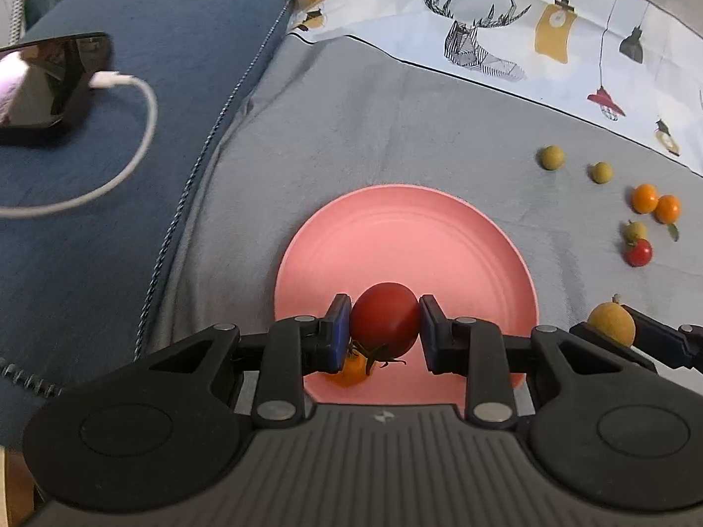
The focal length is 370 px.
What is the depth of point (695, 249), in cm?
37.8
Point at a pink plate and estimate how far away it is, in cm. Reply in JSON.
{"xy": [397, 230], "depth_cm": 30.3}
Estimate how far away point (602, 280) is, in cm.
32.6
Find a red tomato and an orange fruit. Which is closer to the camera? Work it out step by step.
Red tomato: pixel (385, 319), depth ≈ 12.9 cm
Orange fruit: pixel (352, 371), depth ≈ 22.1 cm
Compare the depths: 12.9 < 22.1
Closer: red tomato
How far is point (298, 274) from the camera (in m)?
0.259
